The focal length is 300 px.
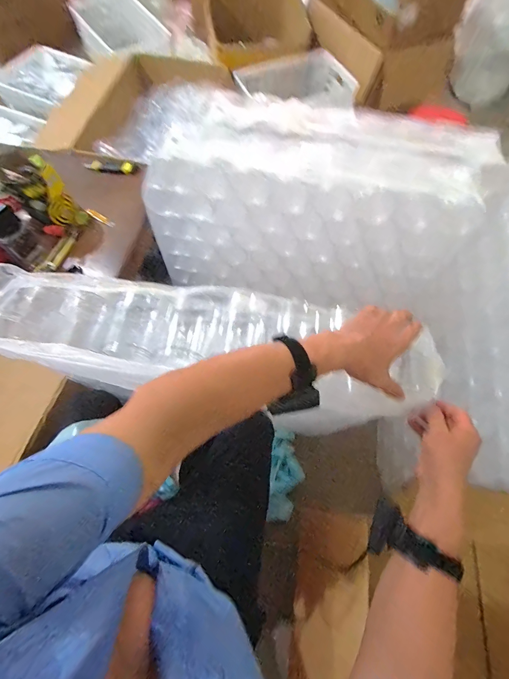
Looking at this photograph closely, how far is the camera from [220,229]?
762 mm

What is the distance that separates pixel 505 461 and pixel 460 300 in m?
0.376

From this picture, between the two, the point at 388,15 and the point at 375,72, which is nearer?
the point at 388,15

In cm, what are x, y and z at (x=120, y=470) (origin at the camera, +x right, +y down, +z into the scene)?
(-10.4, 10.2, 23.5)

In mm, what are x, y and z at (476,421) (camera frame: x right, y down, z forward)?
(453, 168, 618)

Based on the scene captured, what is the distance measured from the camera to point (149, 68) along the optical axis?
4.570ft

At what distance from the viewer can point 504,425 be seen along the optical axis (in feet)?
1.808

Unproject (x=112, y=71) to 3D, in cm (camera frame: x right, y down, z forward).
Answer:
(-61.5, -115.9, 130.5)

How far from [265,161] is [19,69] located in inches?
62.50

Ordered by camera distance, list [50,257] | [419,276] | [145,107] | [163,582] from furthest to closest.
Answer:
1. [145,107]
2. [50,257]
3. [419,276]
4. [163,582]

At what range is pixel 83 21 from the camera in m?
1.676

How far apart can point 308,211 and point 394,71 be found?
1423mm

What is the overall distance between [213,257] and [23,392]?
0.731m

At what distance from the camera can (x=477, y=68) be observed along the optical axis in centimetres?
181.0

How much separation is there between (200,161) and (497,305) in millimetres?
675

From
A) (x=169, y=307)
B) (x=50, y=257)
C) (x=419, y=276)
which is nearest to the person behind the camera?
(x=169, y=307)

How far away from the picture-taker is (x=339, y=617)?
0.620m

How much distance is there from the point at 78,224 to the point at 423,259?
3.063 ft

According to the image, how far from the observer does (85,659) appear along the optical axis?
18.7cm

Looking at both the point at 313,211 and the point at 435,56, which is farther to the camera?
the point at 435,56

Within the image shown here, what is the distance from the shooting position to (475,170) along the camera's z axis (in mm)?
623

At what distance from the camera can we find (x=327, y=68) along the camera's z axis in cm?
153.7

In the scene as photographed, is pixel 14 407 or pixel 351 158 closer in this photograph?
pixel 351 158
